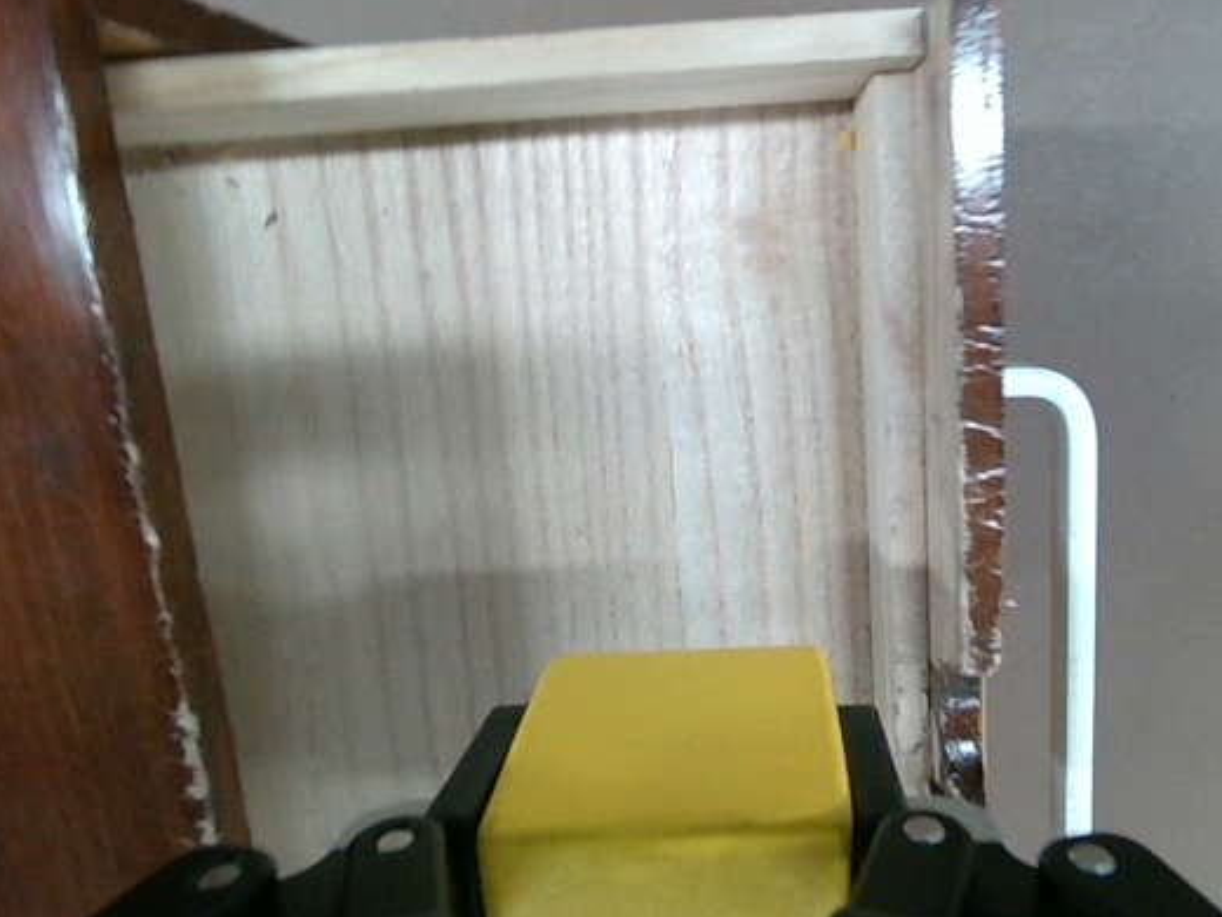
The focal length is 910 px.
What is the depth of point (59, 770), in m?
0.183
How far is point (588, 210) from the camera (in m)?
0.243
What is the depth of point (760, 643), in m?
0.266
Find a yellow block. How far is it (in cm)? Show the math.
Position in the image: (668, 826)
Opposite edges: (487, 813), (849, 813)
Size in pixels = 849 - 487 = 362 px
Physical size ≈ 4.8 cm
Depth = focal length × physical size / size in pixels = 910 × 4.8 / 362 = 12.1 cm
